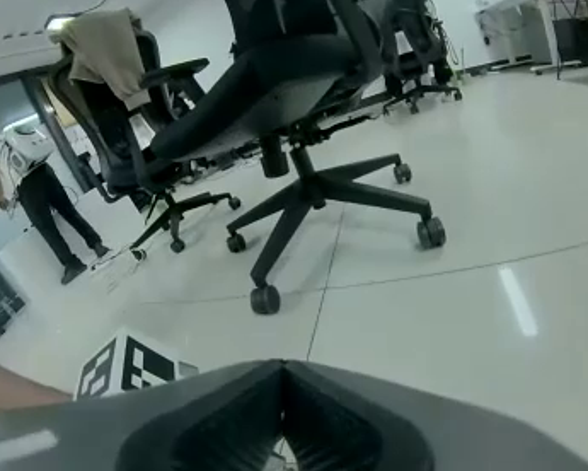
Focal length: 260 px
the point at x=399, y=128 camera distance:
148.7 cm
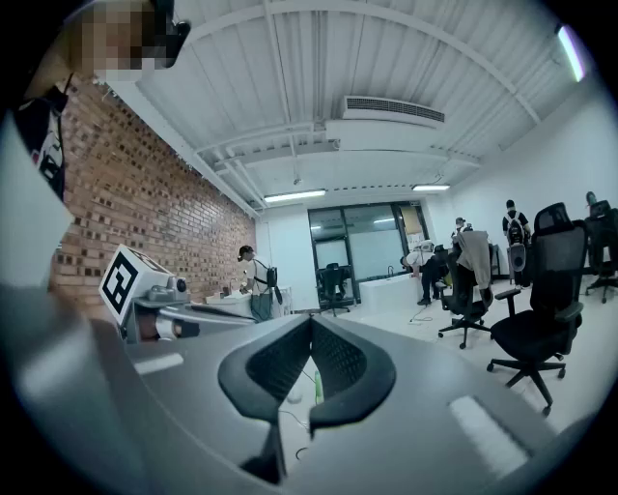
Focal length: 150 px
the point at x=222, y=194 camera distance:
224.0 cm
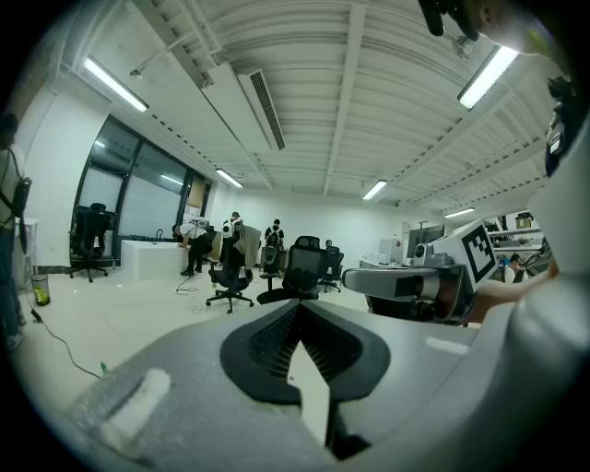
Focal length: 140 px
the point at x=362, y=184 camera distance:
335.6 cm
